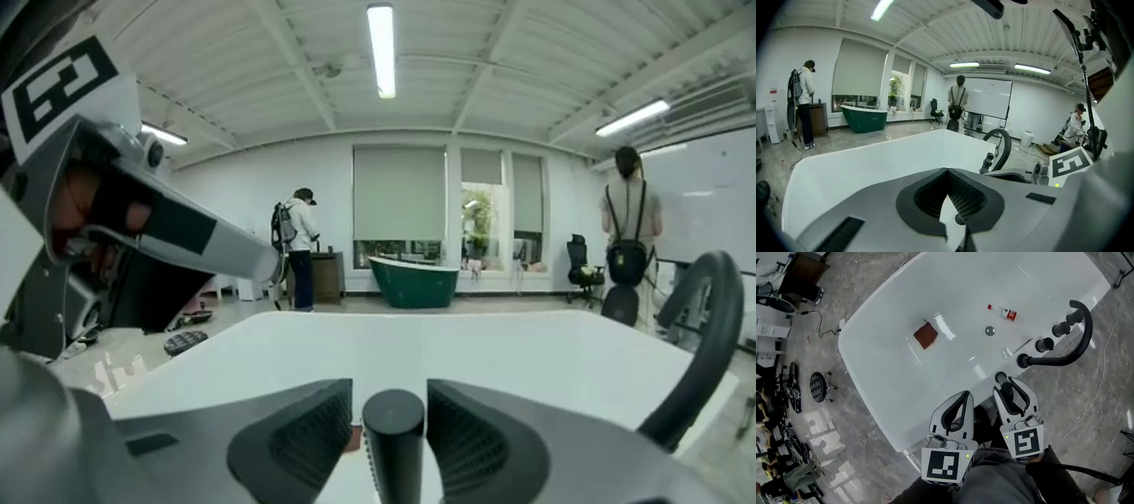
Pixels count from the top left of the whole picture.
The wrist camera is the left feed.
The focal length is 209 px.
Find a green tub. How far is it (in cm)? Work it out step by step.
Position in the image: (417, 282)
Opposite edges: (377, 280), (455, 291)
Apparent span = √((455 − 377)² + (291 − 280)²) = 79 px
True span ≈ 105.8 cm
Depth = focal length × true span ÷ apparent span = 209 × 105.8 ÷ 79 = 279.9 cm
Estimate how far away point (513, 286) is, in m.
3.24
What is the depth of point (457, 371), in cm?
74.5
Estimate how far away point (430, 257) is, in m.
3.43
